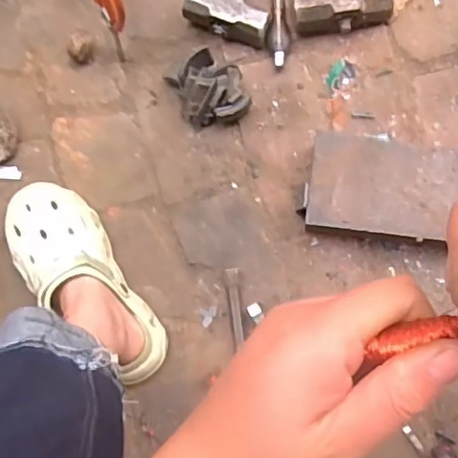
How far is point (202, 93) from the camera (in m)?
0.700
